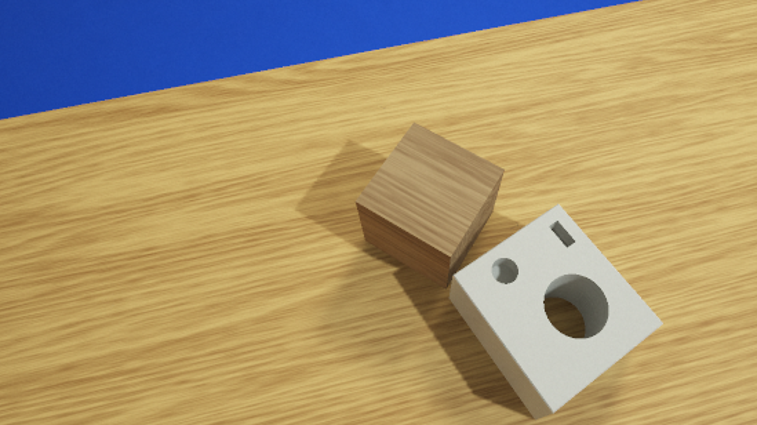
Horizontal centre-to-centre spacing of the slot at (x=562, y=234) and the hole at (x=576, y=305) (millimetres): 31
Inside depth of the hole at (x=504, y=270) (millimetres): 9
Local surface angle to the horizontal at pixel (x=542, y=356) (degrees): 0
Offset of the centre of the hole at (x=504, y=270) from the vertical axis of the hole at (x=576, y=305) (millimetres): 31
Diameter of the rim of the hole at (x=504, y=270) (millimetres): 11
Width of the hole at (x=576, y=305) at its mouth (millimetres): 26
